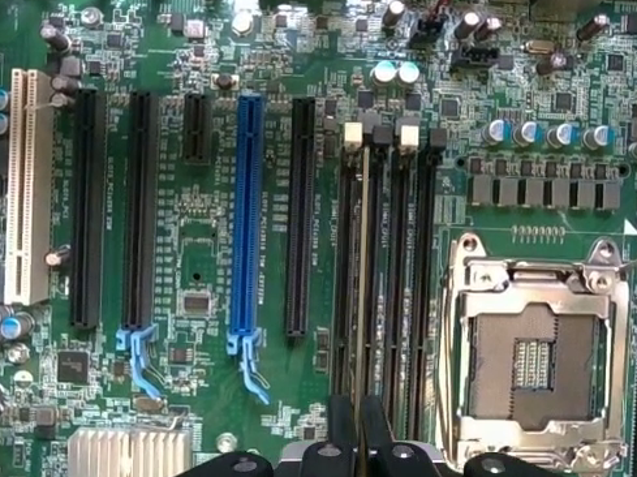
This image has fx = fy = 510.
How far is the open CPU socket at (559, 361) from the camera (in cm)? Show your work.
Actual size ≈ 7.9 cm
Edge pixels: (439, 356), (627, 364)
Size in pixels = √((627 − 439)² + (364 − 356)²) = 188 px
Distance = focal length × actual size ÷ size in pixels = 510 × 7.9 ÷ 188 = 21.4 cm
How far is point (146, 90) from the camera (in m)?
0.201
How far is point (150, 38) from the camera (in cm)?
20.1
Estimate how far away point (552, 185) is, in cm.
20.0
